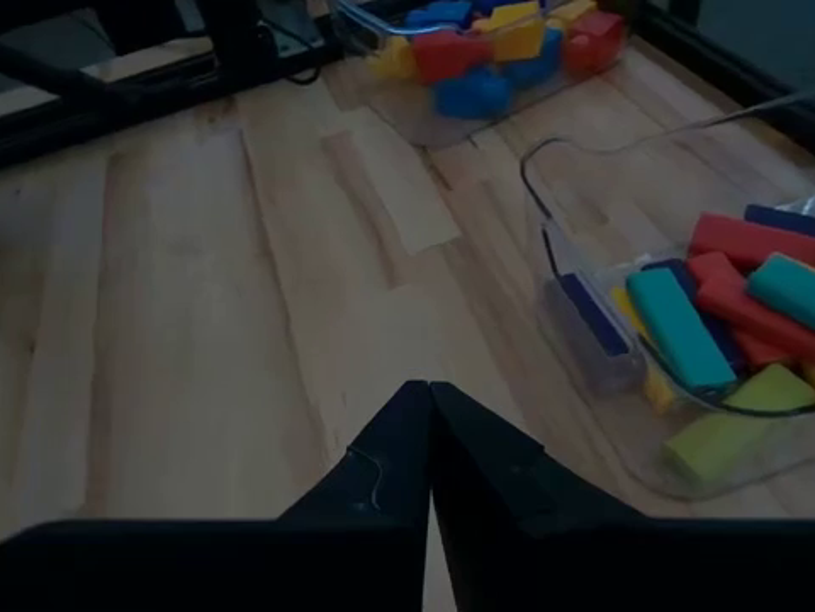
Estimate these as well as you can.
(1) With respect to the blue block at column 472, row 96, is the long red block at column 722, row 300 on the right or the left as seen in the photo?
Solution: Right.
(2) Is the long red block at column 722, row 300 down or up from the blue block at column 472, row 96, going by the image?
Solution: Down.
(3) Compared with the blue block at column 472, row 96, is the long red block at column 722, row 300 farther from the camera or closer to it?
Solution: Closer.
